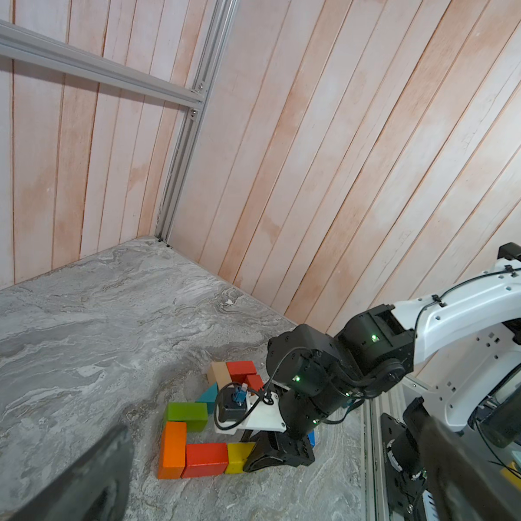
Left of the end effector or right of it, where's the small blue block @ (x=201, y=400)?
That's left.
Should you shift left or right to be lined up with the yellow block @ (x=239, y=449)?
Left.
What is the depth value of the yellow block @ (x=239, y=449) in inches?
Roughly 16.9in from the viewpoint.
Is the small blue block @ (x=201, y=400) still farther away than 20in along the line the tool tip is pointing?
No
Using the camera on the wrist, should the hand be nudged up or down to point right at the yellow block @ (x=239, y=449)?
Move the hand down.
